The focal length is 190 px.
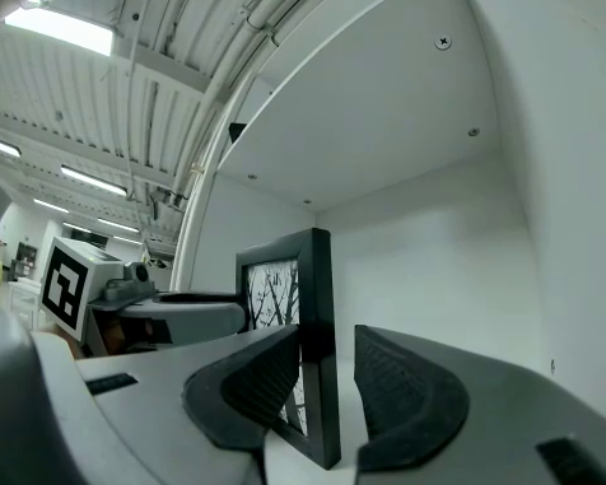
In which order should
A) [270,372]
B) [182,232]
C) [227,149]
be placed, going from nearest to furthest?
[270,372] → [227,149] → [182,232]

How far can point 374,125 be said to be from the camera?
19.5 centimetres

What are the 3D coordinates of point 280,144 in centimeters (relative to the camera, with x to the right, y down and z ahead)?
(-3.3, -13.4, 24.6)

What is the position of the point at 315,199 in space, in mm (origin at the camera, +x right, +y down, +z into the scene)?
(24, -90, 392)

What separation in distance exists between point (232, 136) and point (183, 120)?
2185 millimetres

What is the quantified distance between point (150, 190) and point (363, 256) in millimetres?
4097

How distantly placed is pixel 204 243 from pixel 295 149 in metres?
0.202

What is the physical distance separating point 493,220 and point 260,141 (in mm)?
339

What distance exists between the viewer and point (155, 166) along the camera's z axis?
97.87 inches

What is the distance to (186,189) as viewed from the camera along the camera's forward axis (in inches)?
91.14

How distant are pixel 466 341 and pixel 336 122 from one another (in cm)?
33.5

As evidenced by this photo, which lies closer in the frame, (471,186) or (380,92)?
(380,92)

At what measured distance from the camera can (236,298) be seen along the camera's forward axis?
16.4 cm

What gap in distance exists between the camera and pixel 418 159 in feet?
0.785

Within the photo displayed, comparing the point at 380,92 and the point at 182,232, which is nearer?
the point at 380,92

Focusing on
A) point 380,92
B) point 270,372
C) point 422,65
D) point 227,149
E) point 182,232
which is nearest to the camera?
point 270,372

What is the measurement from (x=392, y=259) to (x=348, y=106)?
240mm

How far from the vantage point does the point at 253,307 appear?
0.495 feet

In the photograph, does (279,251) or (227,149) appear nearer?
(279,251)

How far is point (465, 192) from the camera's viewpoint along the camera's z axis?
0.709 ft

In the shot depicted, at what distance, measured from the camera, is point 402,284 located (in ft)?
0.915

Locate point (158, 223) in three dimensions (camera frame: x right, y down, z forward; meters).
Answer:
(-3.356, -0.400, 3.958)

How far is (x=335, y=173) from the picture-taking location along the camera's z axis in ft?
0.992
